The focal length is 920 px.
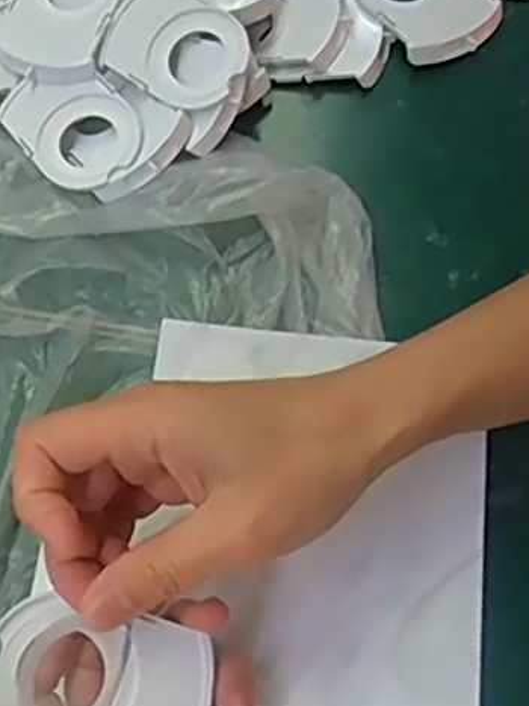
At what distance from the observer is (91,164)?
1.461 feet

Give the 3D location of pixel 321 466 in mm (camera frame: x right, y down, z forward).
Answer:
(18, 37, 301)

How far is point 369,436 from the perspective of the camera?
1.012 ft

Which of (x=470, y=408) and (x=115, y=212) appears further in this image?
(x=115, y=212)

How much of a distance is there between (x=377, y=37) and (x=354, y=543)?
263mm

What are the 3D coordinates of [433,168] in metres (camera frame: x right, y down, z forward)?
(0.080, -0.088, 0.442)

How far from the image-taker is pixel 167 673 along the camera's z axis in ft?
1.04

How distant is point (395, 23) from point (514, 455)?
0.23 meters

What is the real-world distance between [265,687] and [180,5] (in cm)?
32.0

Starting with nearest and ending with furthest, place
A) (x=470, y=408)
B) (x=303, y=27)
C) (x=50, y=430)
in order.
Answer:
(x=50, y=430)
(x=470, y=408)
(x=303, y=27)

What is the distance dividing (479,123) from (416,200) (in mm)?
58

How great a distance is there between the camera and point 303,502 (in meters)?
0.30

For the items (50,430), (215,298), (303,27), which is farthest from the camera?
(303,27)

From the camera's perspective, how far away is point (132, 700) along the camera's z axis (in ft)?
1.03

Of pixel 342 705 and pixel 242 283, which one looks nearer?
pixel 342 705

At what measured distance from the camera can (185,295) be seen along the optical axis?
42.4cm

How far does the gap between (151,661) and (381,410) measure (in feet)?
0.38

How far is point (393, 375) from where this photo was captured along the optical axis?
0.32 meters

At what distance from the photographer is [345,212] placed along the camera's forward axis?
1.375 ft

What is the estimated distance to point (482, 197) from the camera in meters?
0.44

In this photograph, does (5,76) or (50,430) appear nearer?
(50,430)

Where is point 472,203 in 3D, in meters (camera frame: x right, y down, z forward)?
(0.097, -0.071, 0.436)

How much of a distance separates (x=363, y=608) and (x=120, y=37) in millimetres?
295
